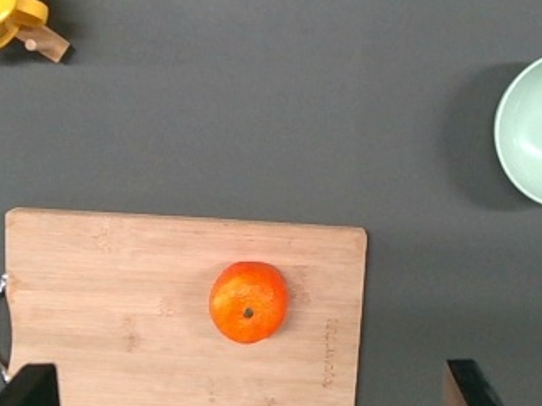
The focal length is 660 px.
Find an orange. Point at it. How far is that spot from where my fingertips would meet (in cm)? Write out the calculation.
Where the fingertips would meet: pixel (254, 403), depth ≈ 16.4 cm
Orange: pixel (248, 303), depth ≈ 55.3 cm
Ahead = object depth − fingertip depth = 55.3 − 16.4 = 38.9 cm
Right of the fingertips ≈ -2.9 cm
Down from the fingertips ≈ 6.2 cm
Distance = √(ahead² + right² + down²) = √(38.9² + (-2.9)² + 6.2²) = 39.5 cm
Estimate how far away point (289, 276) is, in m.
0.605
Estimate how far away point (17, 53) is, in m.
0.591
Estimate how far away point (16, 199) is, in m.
0.609
